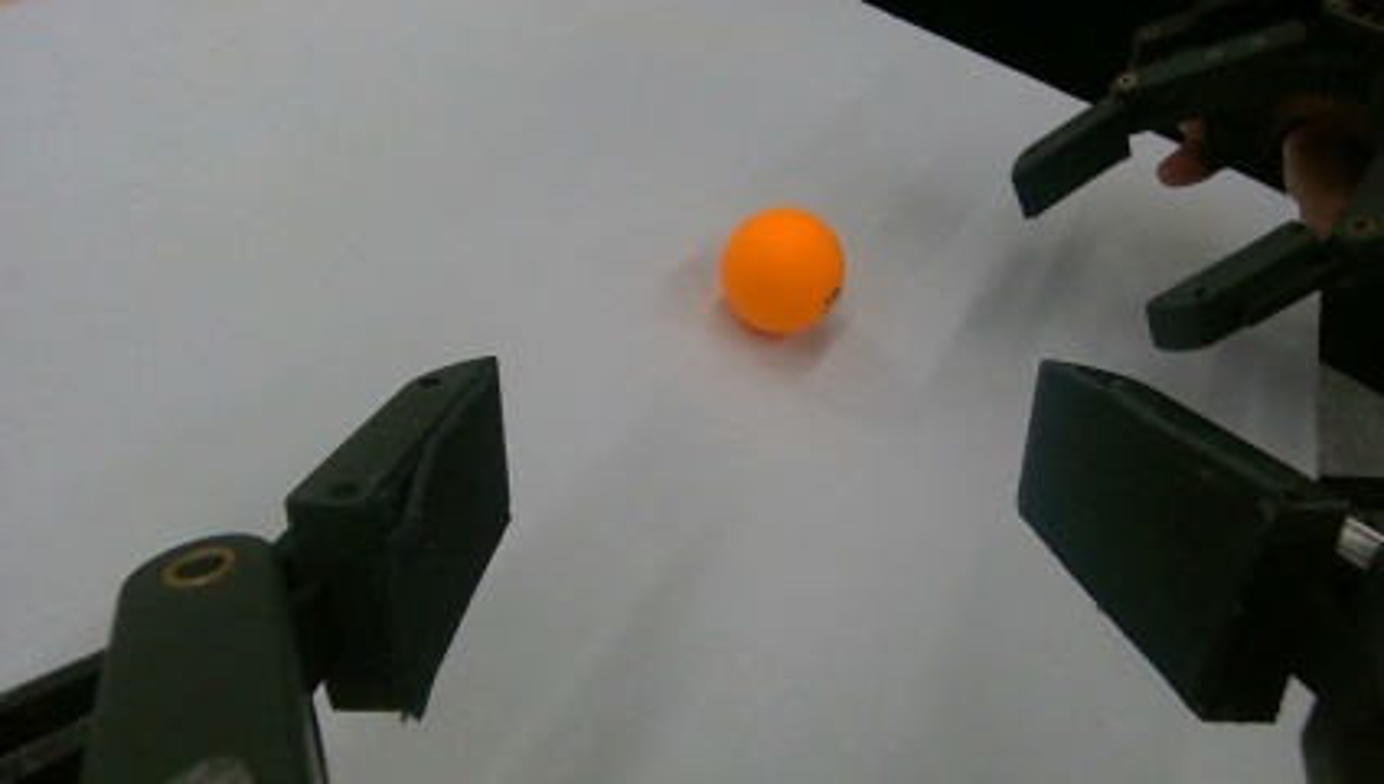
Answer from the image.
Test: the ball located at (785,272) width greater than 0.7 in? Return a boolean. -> True
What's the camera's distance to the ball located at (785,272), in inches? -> The camera is 8.5 in from the ball located at (785,272).
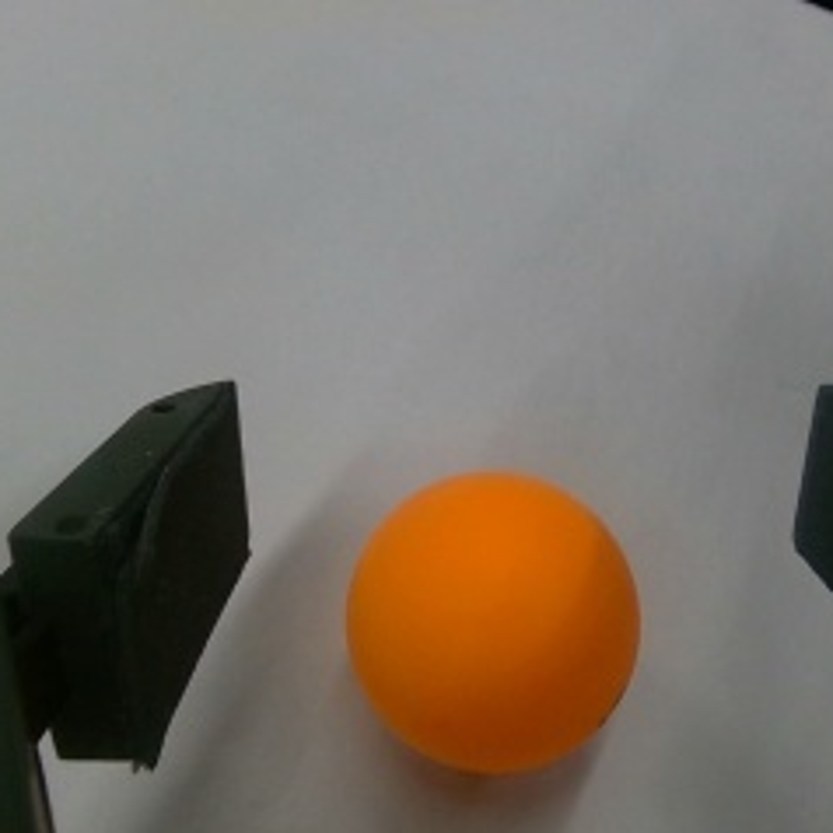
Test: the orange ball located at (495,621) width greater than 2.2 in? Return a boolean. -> False
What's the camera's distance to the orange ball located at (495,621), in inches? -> The camera is 3.6 in from the orange ball located at (495,621).
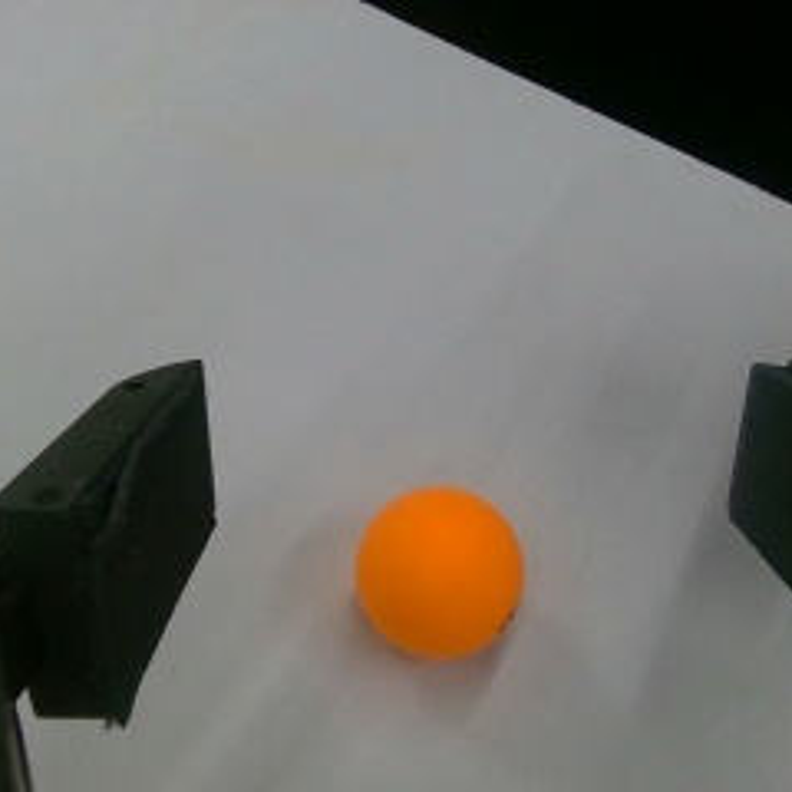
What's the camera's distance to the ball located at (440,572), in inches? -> The camera is 6.2 in from the ball located at (440,572).
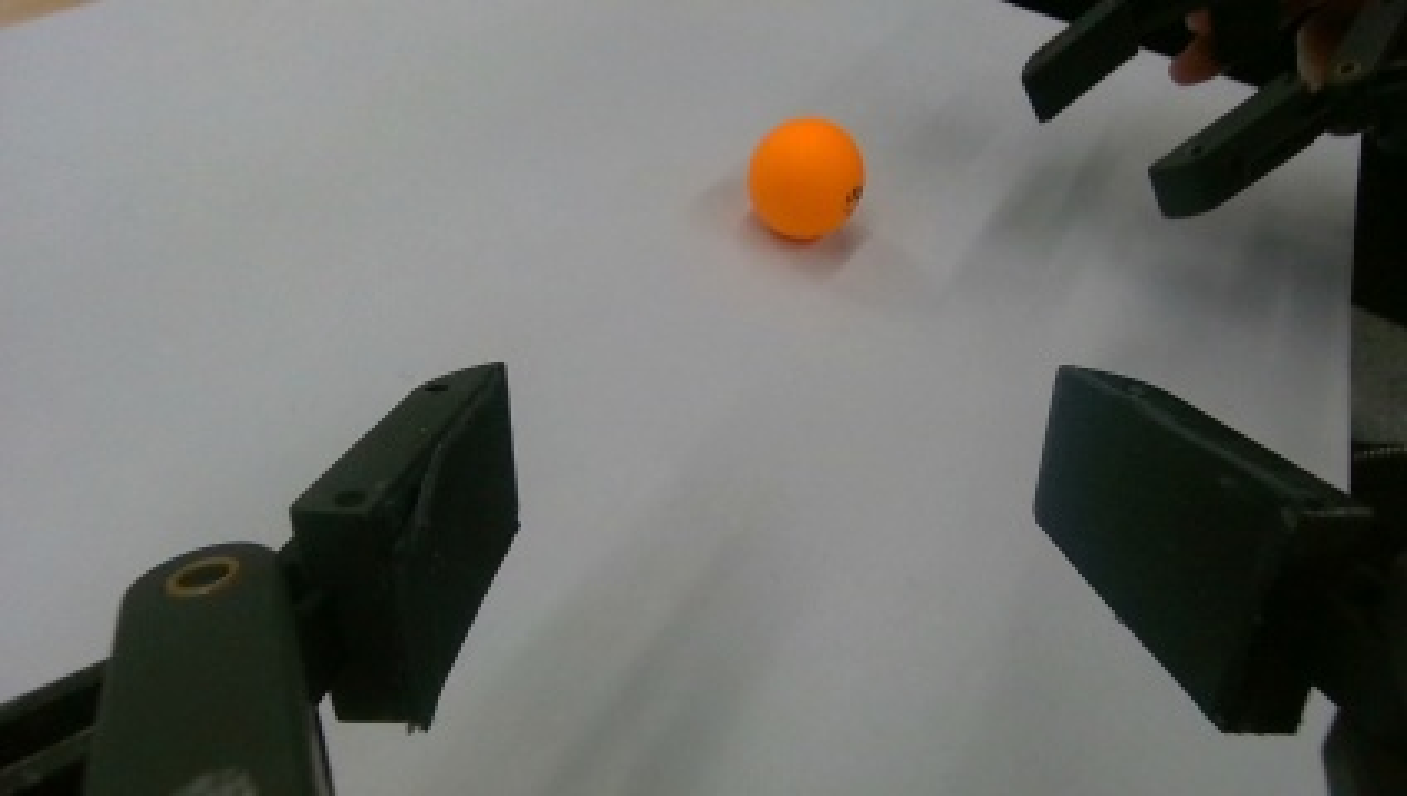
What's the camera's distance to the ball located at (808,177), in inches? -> The camera is 9.2 in from the ball located at (808,177).
